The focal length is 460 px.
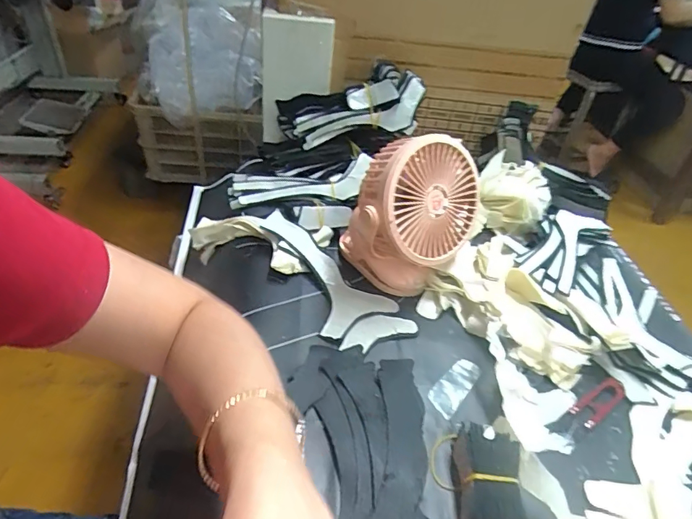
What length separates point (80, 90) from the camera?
7.262ft

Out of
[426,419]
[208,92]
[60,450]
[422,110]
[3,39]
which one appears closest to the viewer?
[426,419]

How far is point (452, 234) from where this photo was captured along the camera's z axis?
0.482m

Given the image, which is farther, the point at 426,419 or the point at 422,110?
the point at 422,110

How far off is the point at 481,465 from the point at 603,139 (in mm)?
2105

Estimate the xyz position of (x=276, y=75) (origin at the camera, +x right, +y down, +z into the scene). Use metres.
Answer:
(-0.101, -0.269, 0.674)

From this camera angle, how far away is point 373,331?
467 mm

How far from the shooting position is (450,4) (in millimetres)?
534

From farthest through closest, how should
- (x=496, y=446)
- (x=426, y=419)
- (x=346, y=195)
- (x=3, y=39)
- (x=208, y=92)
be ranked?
(x=3, y=39)
(x=208, y=92)
(x=346, y=195)
(x=426, y=419)
(x=496, y=446)

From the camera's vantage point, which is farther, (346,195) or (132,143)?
(132,143)

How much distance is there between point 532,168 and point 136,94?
1377 mm

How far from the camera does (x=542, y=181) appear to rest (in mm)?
622

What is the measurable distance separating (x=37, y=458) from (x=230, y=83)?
3.604 feet

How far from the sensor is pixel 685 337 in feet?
1.677

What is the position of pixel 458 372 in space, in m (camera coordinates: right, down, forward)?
(0.108, 0.109, 0.443)

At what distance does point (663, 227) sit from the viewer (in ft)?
6.047

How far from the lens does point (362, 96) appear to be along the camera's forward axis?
628 mm

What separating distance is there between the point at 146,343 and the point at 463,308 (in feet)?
1.083

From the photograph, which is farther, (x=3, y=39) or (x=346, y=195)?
(x=3, y=39)

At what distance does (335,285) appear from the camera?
514 mm

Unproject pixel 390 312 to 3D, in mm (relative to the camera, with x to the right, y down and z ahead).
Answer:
(47, 56, 494)

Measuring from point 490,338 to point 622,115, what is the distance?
1951mm

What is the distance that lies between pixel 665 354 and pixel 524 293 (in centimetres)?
14.3
